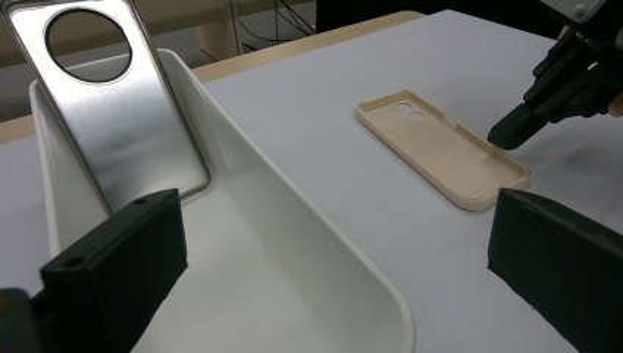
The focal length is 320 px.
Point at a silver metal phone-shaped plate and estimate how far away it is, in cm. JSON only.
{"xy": [124, 124], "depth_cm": 24.1}
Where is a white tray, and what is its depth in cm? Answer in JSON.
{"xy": [279, 290], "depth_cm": 20.6}
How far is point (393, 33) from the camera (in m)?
0.55
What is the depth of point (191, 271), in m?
0.21
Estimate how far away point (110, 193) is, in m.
0.24
